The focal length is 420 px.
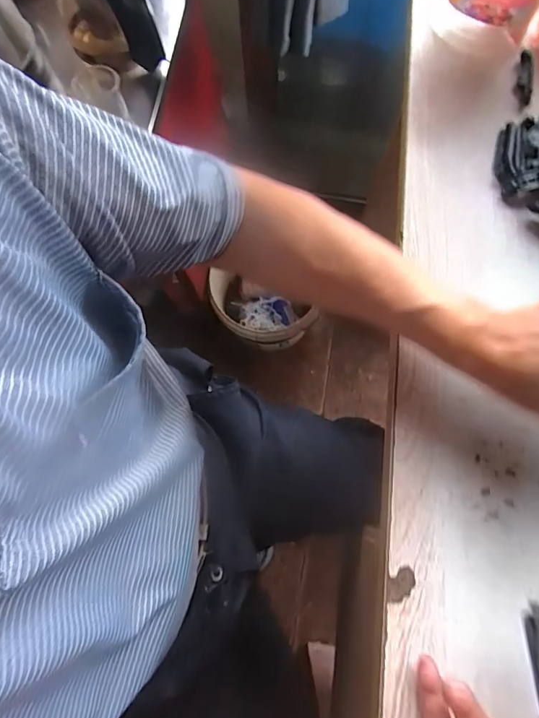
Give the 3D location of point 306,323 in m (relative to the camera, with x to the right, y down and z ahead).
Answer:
(0.087, -0.093, 0.931)

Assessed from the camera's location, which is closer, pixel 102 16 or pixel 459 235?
pixel 459 235

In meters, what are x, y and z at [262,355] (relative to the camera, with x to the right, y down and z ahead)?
(-0.013, -0.028, 1.166)

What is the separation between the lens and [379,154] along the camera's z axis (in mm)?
1070

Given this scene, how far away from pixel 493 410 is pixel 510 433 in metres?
0.02

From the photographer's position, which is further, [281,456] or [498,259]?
[281,456]

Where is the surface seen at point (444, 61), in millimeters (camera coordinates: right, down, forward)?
(210, -360, 444)

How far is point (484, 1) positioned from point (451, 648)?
58.1cm

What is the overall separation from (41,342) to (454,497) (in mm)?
315

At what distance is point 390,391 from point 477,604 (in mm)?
165

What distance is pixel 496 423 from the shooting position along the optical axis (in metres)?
0.35

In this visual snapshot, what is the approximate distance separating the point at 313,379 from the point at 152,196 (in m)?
0.91

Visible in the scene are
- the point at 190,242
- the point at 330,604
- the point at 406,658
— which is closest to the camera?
the point at 190,242

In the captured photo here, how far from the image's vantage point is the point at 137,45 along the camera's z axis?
0.47 meters

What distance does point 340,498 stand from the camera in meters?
0.52

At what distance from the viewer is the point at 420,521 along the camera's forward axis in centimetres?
34.4

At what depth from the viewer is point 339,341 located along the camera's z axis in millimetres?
1156

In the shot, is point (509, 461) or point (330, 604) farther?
point (330, 604)

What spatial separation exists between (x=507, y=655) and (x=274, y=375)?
852 millimetres

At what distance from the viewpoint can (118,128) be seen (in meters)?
0.26

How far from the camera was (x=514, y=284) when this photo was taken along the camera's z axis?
38.2 centimetres

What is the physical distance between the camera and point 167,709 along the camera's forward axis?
42.5cm

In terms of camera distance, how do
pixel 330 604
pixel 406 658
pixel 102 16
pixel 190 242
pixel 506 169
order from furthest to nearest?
pixel 330 604, pixel 102 16, pixel 506 169, pixel 406 658, pixel 190 242
